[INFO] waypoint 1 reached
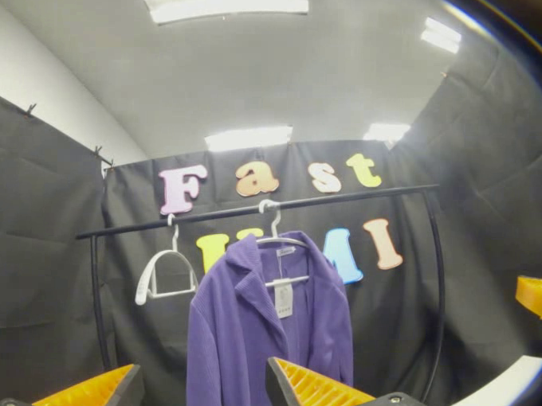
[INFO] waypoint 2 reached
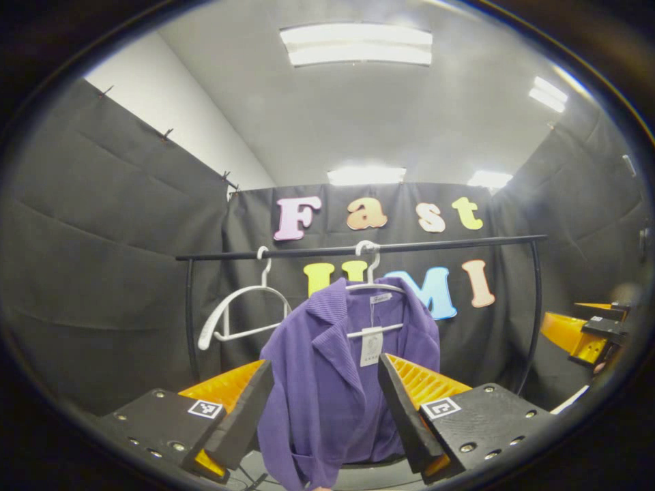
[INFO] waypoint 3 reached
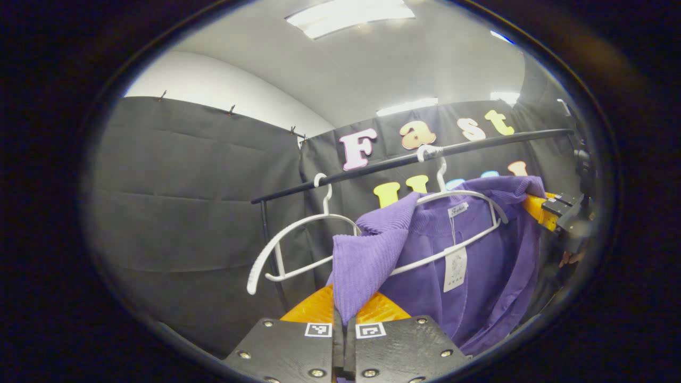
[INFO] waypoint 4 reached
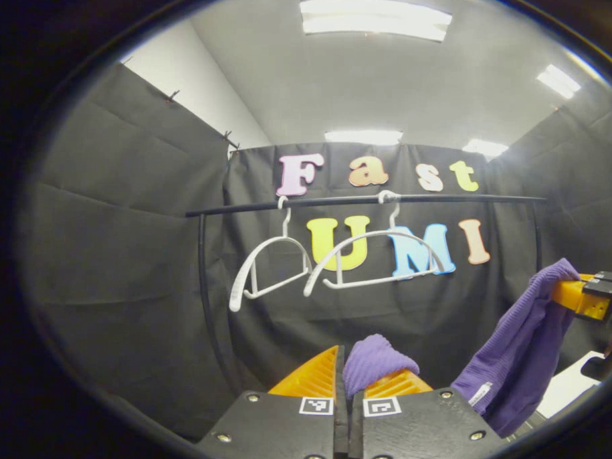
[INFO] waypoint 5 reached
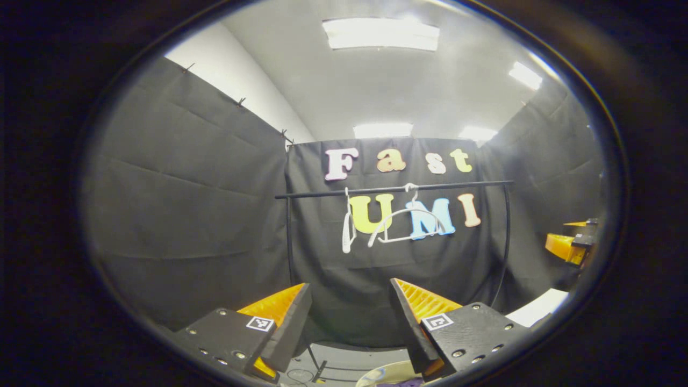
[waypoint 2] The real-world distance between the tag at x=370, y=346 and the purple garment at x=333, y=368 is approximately 11.9 centimeters.
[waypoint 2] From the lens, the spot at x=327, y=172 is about 306.2 centimeters away.
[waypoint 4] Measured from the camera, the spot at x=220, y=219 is 119.7 centimeters away.
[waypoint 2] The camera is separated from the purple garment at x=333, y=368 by 28.9 centimeters.
